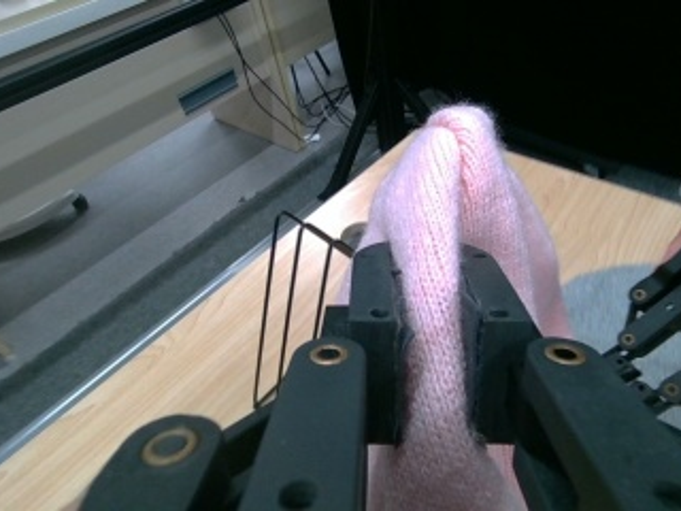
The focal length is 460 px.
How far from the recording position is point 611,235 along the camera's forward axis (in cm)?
50.9

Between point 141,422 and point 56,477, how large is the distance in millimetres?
80

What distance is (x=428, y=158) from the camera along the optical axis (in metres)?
0.110

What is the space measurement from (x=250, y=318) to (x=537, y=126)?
4.203 ft

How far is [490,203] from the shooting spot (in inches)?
4.39

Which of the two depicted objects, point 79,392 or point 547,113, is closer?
point 79,392

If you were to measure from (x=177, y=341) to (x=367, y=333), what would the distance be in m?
0.482

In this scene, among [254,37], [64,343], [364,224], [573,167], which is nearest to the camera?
[364,224]

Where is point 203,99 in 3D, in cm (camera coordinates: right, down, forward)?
(-42.9, -49.3, 148.6)

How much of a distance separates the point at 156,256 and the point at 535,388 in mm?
1594

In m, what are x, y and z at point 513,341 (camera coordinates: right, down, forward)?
(0.029, 0.015, 0.076)

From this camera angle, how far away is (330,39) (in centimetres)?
177.6

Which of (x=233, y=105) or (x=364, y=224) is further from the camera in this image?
(x=233, y=105)

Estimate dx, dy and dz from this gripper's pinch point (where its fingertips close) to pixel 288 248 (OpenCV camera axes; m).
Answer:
(-0.082, -0.017, 0.478)

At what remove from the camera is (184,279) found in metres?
1.434

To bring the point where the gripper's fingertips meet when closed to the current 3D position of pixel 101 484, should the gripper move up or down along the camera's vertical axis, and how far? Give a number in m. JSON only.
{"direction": "down", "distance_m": 0.017}

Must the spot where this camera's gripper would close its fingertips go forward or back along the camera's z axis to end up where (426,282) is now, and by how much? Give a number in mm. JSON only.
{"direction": "back", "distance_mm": 21}

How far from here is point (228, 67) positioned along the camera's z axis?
1504 millimetres

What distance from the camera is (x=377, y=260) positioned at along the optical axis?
0.099 meters

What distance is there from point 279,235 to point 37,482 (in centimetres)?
112.0

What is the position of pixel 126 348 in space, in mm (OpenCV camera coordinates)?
(-577, 251, 1293)

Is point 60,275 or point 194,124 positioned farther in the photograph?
point 194,124

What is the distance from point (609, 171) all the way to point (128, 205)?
5.502ft

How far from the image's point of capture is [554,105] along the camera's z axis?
1348 mm

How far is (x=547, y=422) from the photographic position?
0.060 meters

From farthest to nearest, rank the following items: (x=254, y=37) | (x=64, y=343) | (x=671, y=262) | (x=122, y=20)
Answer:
(x=254, y=37) → (x=64, y=343) → (x=122, y=20) → (x=671, y=262)

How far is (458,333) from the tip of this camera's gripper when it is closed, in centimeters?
2.7
